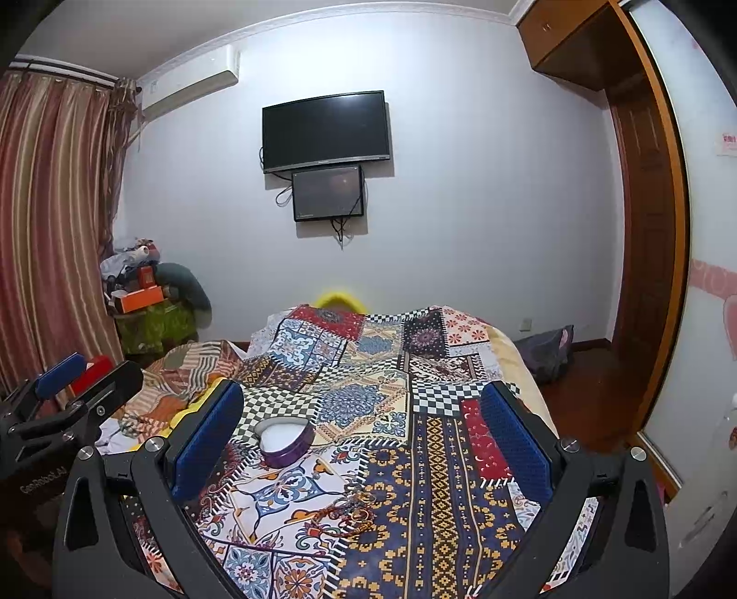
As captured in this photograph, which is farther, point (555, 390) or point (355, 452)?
point (555, 390)

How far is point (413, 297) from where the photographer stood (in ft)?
5.444

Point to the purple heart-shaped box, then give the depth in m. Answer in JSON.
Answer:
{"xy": [284, 441], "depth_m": 0.408}

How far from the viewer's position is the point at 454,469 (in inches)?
12.18

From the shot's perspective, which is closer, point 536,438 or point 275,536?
point 536,438

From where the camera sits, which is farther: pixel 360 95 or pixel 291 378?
pixel 360 95

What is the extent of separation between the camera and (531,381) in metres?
0.617

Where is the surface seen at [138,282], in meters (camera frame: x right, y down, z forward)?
(-1.297, -0.127, 1.304)

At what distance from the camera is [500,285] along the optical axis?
158.9 cm

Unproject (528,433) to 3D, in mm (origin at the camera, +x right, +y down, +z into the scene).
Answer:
(57, 43, 76)

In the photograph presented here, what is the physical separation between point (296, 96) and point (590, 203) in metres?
2.028

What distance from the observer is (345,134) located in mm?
1361

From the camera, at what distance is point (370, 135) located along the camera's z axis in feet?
4.452

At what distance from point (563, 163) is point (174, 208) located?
2.628 m

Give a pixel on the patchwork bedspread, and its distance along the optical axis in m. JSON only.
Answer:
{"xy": [369, 369], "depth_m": 0.646}

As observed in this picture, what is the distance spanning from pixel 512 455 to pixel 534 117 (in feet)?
6.556

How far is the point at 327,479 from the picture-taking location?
0.312 m

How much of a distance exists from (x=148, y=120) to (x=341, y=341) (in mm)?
2306

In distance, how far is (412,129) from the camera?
1.378 meters
